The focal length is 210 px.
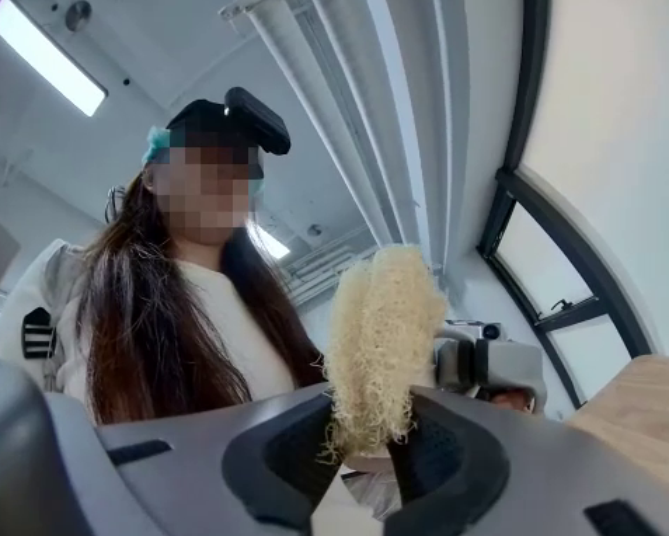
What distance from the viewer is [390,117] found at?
79.9cm

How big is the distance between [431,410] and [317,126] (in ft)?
3.168

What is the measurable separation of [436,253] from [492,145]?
1330 mm

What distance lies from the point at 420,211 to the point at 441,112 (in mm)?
688

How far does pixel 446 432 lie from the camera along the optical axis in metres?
0.055

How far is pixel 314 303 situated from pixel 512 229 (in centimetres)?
306.3

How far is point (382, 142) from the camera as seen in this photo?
89.6 centimetres

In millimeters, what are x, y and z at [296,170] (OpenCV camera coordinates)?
(-419, -1033, 2167)

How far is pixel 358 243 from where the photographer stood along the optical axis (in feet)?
10.573

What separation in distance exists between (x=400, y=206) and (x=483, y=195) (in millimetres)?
537

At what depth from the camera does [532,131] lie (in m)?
0.637

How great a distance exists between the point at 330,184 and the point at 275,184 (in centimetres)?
62.3

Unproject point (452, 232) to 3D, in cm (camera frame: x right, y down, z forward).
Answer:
(89.0, -28.4, 144.7)

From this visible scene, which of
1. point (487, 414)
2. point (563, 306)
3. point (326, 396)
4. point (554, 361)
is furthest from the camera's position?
point (554, 361)

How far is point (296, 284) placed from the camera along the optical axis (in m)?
3.468

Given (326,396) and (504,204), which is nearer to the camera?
(326,396)

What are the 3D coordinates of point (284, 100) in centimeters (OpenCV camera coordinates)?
(-46.5, -140.2, 153.8)

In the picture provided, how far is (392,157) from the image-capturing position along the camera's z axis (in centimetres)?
97.7

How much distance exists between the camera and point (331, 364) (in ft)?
0.296

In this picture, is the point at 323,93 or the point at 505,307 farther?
the point at 505,307

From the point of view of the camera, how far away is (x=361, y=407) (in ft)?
0.259

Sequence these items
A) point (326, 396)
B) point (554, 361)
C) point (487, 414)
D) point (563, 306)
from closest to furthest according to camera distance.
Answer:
point (487, 414), point (326, 396), point (563, 306), point (554, 361)
